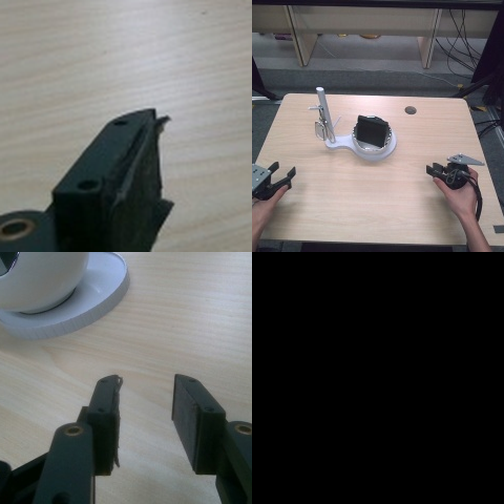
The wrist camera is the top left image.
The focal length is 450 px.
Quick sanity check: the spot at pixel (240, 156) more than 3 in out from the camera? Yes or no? Yes.
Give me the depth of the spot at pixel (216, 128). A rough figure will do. 0.19 m.
